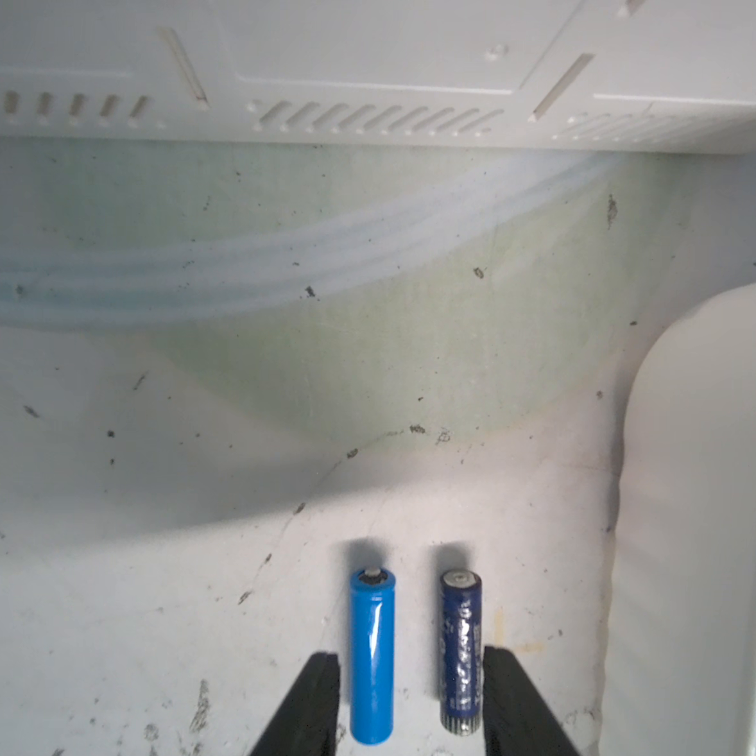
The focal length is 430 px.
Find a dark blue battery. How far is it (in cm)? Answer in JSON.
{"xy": [459, 581], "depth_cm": 13.5}
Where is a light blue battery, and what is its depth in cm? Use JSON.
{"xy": [374, 581], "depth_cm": 12.9}
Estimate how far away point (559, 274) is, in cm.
13.4
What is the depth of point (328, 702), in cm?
7.8
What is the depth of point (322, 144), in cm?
11.7
